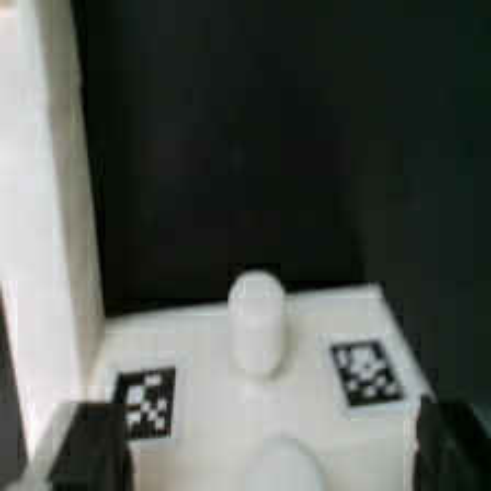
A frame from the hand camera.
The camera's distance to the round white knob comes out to 0.121 m.
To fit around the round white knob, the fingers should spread 0.018 m.
